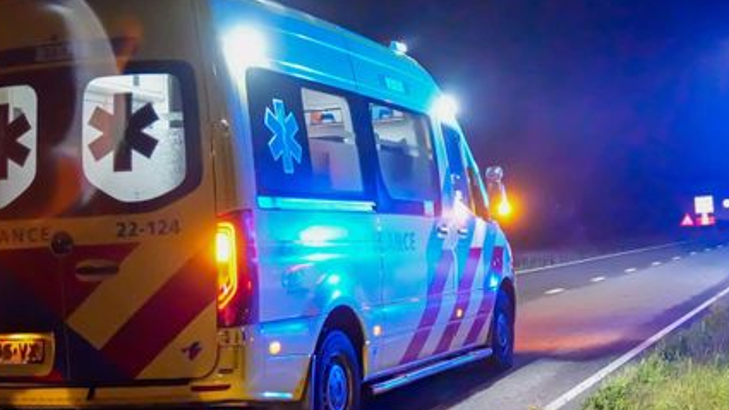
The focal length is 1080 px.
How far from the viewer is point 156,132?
21.8ft

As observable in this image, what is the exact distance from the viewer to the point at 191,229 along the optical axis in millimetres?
6430

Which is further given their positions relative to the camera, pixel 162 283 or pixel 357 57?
pixel 357 57

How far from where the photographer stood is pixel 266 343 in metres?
6.50

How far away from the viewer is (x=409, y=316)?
8.59 metres

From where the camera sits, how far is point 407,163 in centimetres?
893

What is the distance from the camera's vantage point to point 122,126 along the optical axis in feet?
22.0

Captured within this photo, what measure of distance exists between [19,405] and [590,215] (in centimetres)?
6814

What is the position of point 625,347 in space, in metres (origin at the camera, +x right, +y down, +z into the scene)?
(2.97, 1.62, 12.09)

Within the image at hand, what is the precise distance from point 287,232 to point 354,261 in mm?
1002

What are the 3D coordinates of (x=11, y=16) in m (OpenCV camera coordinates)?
(-2.19, -1.17, 6.98)

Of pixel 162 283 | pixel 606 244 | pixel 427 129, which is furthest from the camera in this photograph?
pixel 606 244

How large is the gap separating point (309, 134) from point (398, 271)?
1.55 m

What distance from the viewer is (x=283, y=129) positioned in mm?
7053

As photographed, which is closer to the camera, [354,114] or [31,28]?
[31,28]

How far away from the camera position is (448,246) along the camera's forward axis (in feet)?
31.3

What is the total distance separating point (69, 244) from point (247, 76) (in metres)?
1.48

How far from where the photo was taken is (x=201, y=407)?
21.0 feet

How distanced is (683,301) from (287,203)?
42.3 ft

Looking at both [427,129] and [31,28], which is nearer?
[31,28]

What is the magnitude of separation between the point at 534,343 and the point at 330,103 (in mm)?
6004

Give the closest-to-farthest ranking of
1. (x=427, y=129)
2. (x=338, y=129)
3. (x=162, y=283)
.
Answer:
(x=162, y=283), (x=338, y=129), (x=427, y=129)

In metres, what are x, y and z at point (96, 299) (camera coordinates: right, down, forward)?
(-1.60, 0.57, 6.60)
